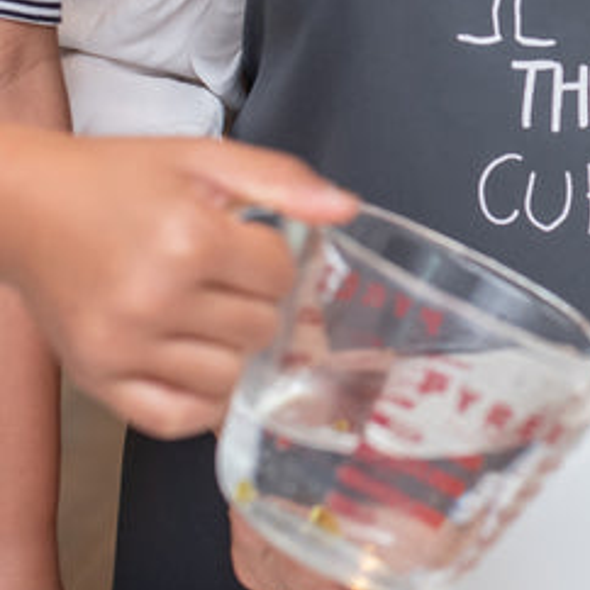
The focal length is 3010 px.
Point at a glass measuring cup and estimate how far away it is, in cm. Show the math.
Position in the image: (408, 405)
Endpoints: (252, 522), (554, 298)
Size in the image = √((554 − 252)² + (522 − 298)²) = 376 px
Real size ≈ 10.9 cm
Distance = focal length × real size ÷ size in the image = 3010 × 10.9 ÷ 376 = 87.3 cm
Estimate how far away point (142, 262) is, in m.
0.844
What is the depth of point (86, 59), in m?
1.245
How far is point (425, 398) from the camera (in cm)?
87.3
